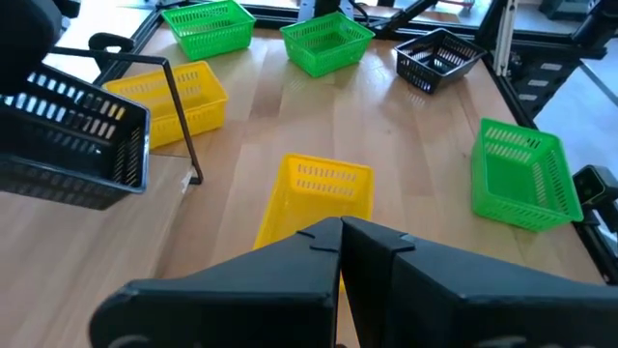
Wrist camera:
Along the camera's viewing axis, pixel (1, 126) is 25 centimetres out.
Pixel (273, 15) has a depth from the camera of 76 centimetres.
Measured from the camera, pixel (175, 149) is 46 centimetres away.
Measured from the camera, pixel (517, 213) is 40 centimetres away.
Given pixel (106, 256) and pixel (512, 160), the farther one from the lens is pixel (512, 160).
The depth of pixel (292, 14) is 76 centimetres.
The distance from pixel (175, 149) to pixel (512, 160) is 53 centimetres.
